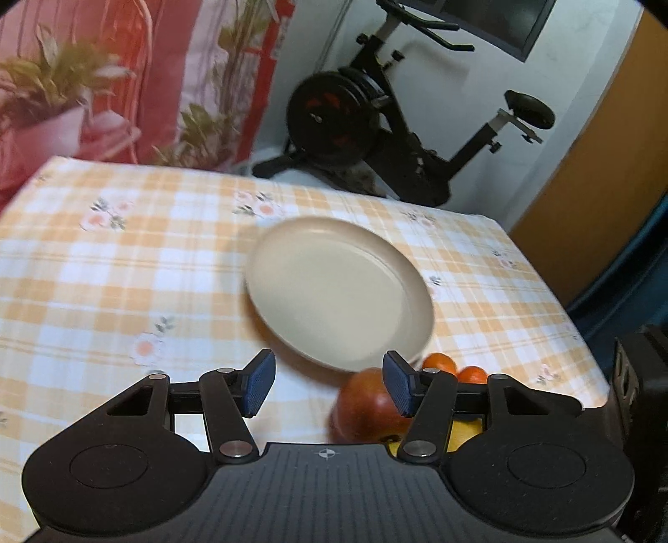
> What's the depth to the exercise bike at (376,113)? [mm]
1135 mm
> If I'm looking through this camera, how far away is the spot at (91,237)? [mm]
259 mm
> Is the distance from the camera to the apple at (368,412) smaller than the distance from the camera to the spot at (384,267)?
yes
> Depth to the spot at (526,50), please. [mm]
893 mm
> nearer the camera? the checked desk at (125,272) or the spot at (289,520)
the spot at (289,520)
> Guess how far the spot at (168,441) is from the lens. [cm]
5.8 cm
